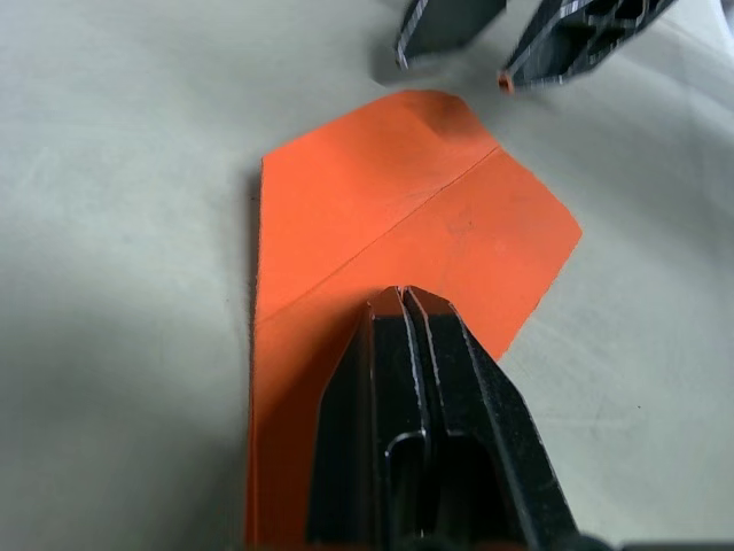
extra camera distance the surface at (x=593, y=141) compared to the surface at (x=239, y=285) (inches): 3.1
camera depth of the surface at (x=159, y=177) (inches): 4.0
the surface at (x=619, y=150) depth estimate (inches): 7.1
